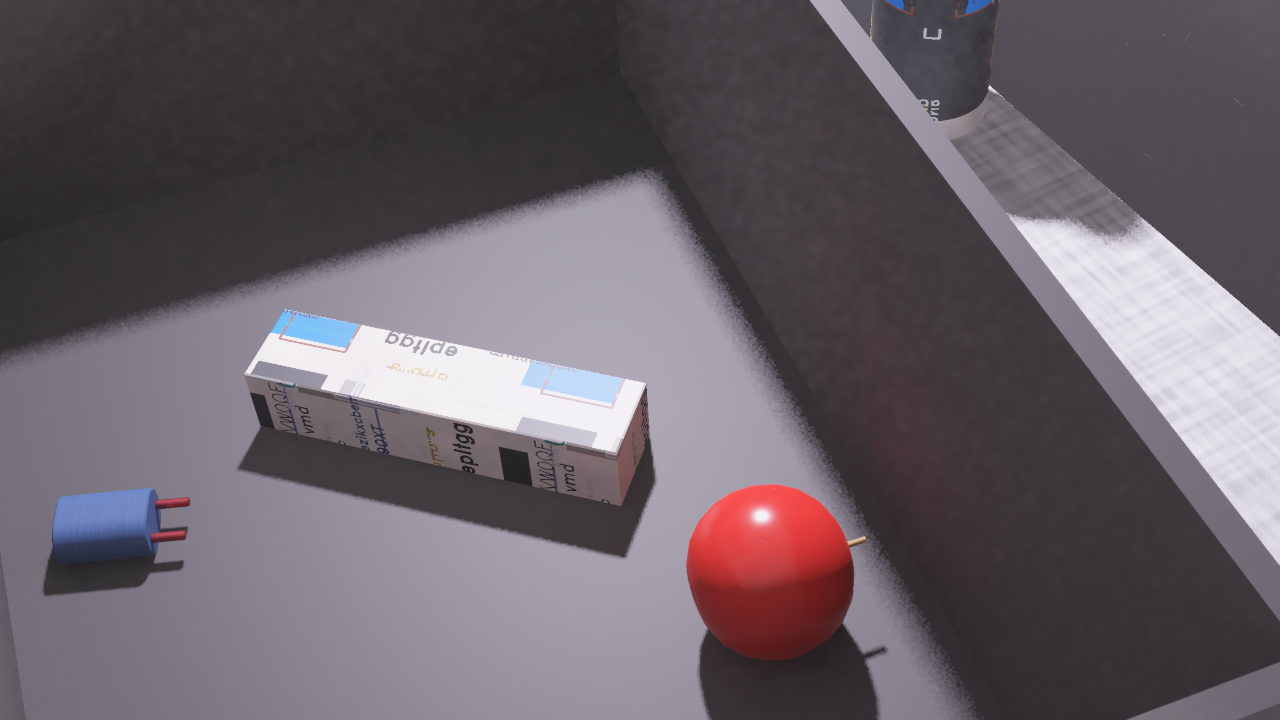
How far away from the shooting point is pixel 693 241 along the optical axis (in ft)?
2.994

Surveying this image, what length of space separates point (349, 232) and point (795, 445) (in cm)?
27.5

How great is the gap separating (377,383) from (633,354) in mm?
131

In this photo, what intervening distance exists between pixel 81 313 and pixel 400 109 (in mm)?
206

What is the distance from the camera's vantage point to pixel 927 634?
0.743 meters

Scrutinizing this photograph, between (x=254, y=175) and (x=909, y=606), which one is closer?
(x=909, y=606)

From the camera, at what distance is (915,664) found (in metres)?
0.733

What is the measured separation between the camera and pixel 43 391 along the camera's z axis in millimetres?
862

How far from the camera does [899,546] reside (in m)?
0.774

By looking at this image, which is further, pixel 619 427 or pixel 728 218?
pixel 728 218

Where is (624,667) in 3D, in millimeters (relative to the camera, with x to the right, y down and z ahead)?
(-7, 130, 739)

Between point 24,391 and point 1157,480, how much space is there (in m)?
0.569

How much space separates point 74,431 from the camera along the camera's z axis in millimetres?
844

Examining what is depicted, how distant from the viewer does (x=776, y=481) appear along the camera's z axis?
0.802 meters

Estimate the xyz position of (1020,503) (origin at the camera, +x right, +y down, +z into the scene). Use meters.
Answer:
(0.138, 0.052, 0.635)

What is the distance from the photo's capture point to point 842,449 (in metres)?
0.813

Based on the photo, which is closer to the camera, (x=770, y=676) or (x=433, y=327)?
(x=770, y=676)
